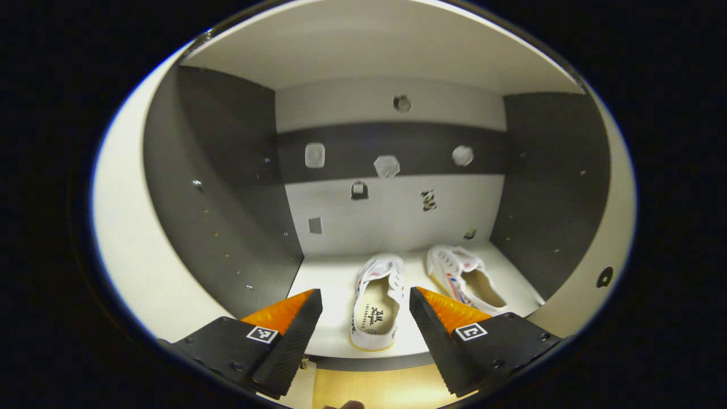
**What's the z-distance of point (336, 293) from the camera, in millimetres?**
345 millimetres.

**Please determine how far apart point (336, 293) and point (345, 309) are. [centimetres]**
4.9 centimetres.

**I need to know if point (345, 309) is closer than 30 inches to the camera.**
Yes.

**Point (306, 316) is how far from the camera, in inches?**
4.2 inches.

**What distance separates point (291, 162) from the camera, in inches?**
13.7 inches.

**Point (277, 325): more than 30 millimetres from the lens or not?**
Yes.

